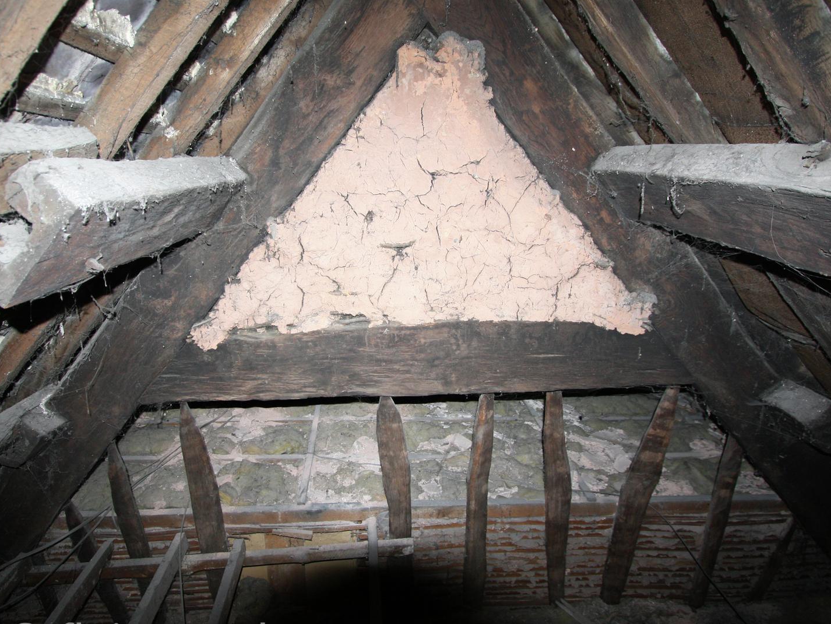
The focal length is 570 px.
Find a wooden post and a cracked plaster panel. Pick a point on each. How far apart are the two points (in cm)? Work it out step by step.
Wooden post: at (213, 256), depth ≈ 213.2 cm
Cracked plaster panel: at (427, 222), depth ≈ 219.9 cm
Difference across the image ≈ 82.2 cm
Depth difference = 219.9 - 213.2 = 6.7 cm
Distance = √(difference across the image² + depth difference²) = √(82.2² + 6.7²) = 82.5 cm
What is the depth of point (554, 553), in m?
3.063
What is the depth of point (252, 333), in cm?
227.5
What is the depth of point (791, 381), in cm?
229.6
